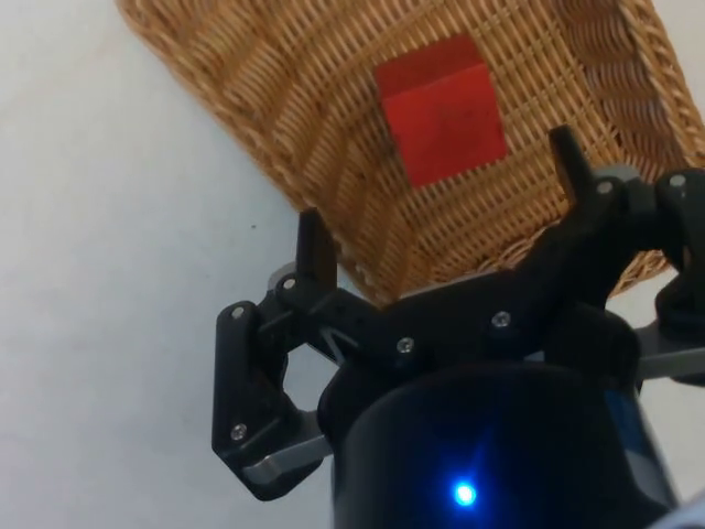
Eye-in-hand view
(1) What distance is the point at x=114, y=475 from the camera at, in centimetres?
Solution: Its depth is about 54.7 cm.
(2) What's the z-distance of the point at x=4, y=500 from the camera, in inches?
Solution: It's roughly 22.0 in from the lens.
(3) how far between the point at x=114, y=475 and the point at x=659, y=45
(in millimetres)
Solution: 489 mm or so.
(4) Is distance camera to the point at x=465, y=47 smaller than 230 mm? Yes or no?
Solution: No.
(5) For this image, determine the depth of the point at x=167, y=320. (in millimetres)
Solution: 458 mm, roughly.
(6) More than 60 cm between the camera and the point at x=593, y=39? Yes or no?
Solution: No.
